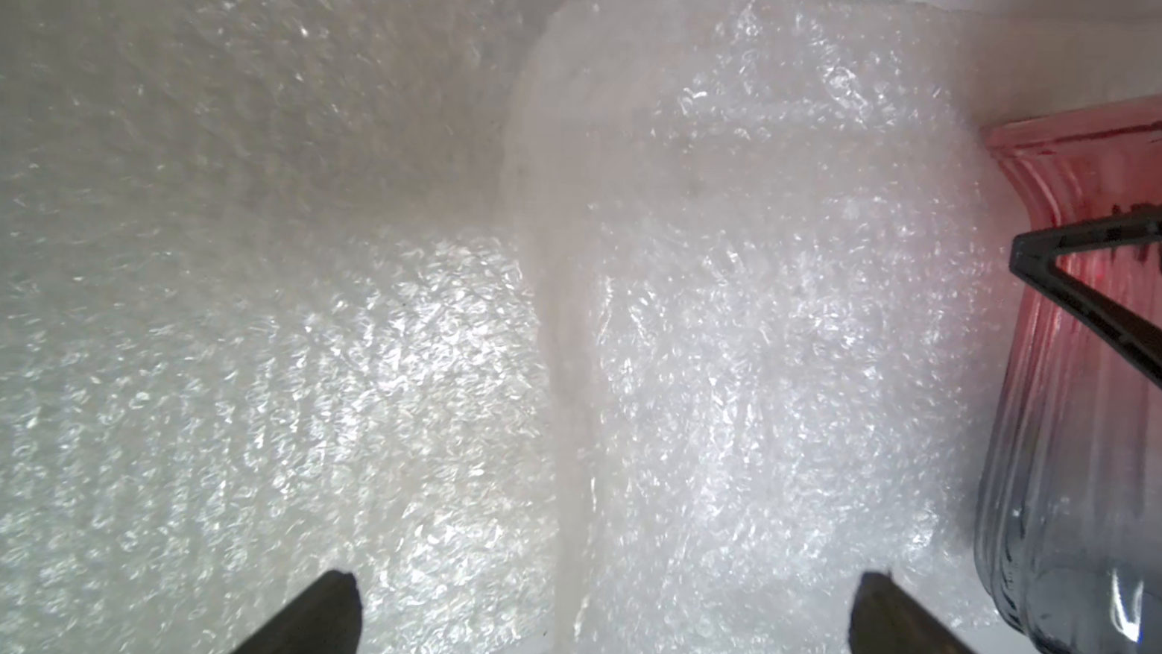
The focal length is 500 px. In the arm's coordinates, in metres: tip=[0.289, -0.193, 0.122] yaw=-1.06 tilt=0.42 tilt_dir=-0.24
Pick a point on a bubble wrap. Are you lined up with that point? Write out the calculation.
Bubble wrap: pixel (706, 294)
Spot straight below the gripper: (526, 406)
Gap right in the picture: about 0.074 m
Gap up in the picture: about 0.038 m
Picture right, in the arm's axes = (cos(yaw), sin(yaw)) = (cos(-1.06), sin(-1.06)) = (0.489, -0.872)
Picture up, in the arm's axes = (-sin(yaw), cos(yaw)) = (0.872, 0.489)
Move = gap right * picture right + gap up * picture up = 0.074 * (0.489, -0.872) + 0.038 * (0.872, 0.489) = (0.069, -0.046) m
Target = tip + move = (0.289, -0.193) + (0.069, -0.046) = (0.358, -0.239) m
Length of the move = sqrt(0.069^2 + (-0.046)^2) = 0.083 m
Lined up (within 0.02 m)? 0.083 >= 0.02, so no
